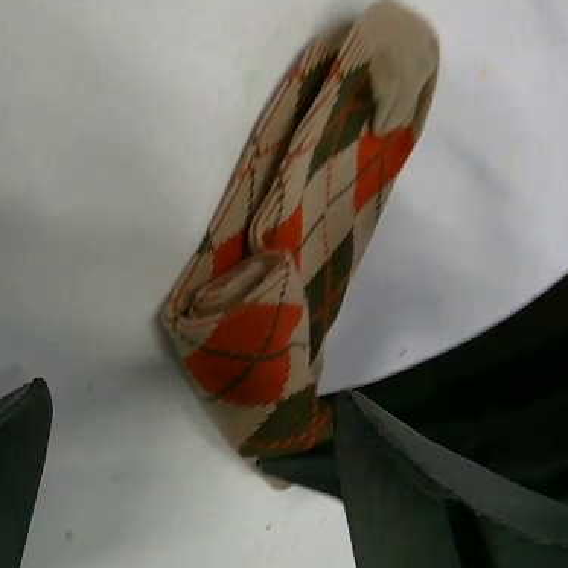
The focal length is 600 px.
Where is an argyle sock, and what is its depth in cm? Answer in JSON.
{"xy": [250, 311], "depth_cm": 17.9}
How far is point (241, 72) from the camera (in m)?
0.196
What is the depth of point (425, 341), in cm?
33.4
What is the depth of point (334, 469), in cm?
20.1
